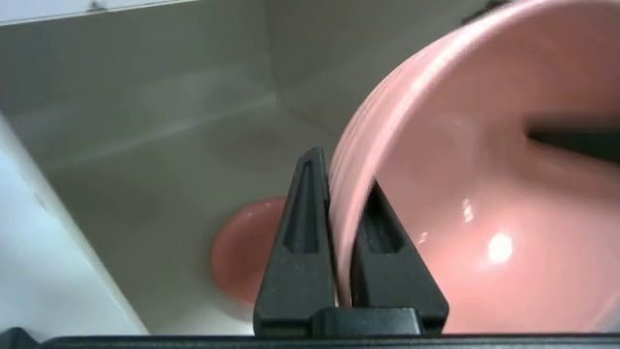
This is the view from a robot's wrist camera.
Give the range difference of the surface at (108, 227) relative to the surface at (74, 295).
284 millimeters.
At what distance from the camera does the surface at (300, 114) appear?
664 millimeters.
Which is closer to where the photo was taken from, the surface at (142, 70) or the surface at (82, 291)?
The surface at (82, 291).
Straight-line distance, the surface at (108, 227) to the surface at (241, 183)?
195 millimeters.
Can you tell how far the surface at (52, 162) is from the camera?
537 millimeters.
Distance of the surface at (142, 70) relative to the surface at (82, 291)?
505 millimeters.
What is the depth value of the surface at (241, 183)?
520 millimeters.
